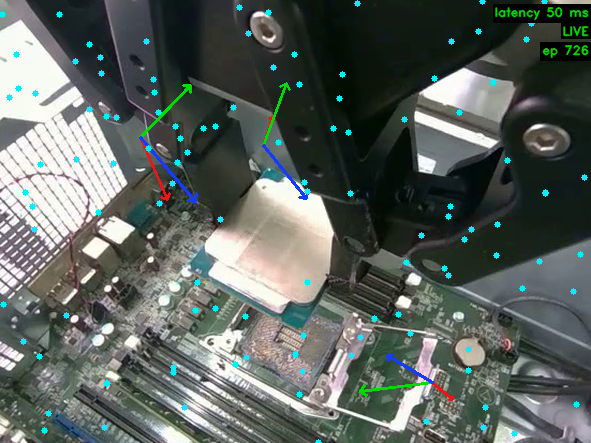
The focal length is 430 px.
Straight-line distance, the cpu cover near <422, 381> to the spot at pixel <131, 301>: 209 mm.
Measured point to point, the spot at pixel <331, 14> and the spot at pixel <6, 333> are 297 mm apart.
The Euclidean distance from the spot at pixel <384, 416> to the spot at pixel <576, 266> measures 148 mm.
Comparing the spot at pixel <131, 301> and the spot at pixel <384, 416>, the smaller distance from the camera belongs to the spot at pixel <384, 416>.
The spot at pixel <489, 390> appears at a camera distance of 278 mm.
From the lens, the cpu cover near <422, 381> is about 237 mm away.
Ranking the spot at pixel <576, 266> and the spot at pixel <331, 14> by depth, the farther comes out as the spot at pixel <576, 266>.
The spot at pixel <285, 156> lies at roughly 308 mm from the camera.
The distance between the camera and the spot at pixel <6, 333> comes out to 270 mm.
